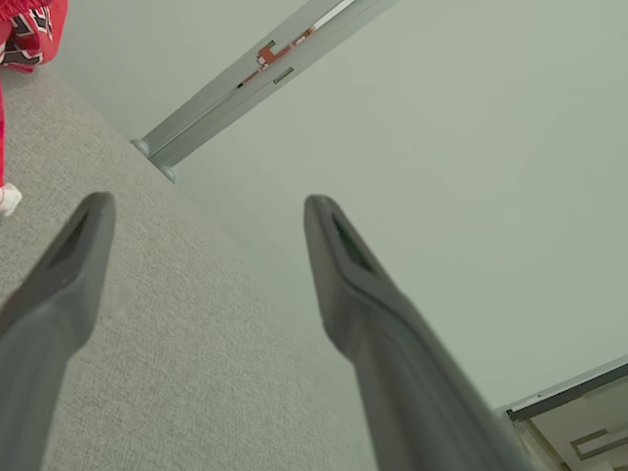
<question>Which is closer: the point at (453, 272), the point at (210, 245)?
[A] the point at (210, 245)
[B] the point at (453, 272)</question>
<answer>[A] the point at (210, 245)</answer>
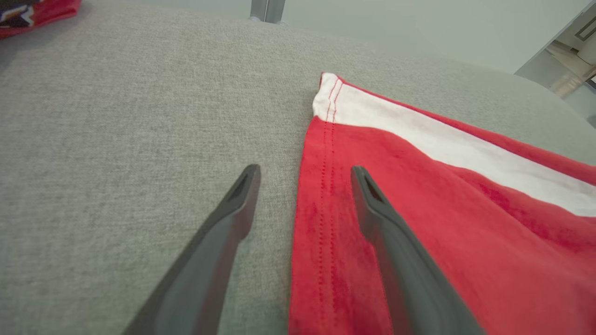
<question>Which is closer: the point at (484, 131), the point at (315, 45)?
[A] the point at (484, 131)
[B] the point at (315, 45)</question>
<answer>[A] the point at (484, 131)</answer>
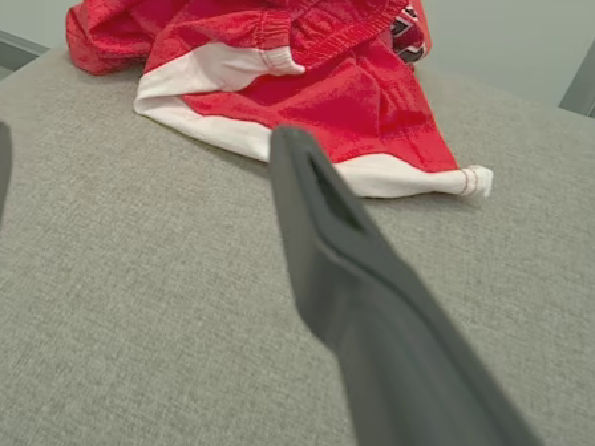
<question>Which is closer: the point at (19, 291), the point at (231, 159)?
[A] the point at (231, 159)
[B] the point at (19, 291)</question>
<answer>[B] the point at (19, 291)</answer>
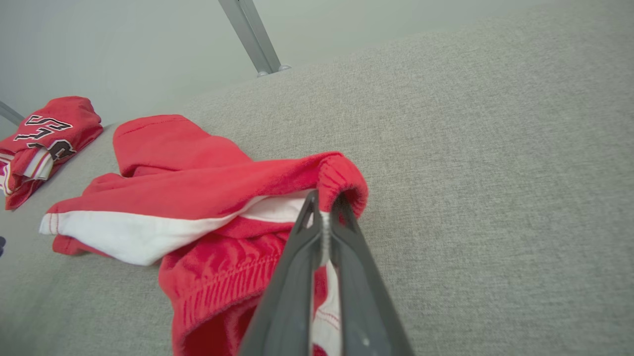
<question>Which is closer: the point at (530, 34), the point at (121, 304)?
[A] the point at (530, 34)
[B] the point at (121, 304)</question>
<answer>[B] the point at (121, 304)</answer>
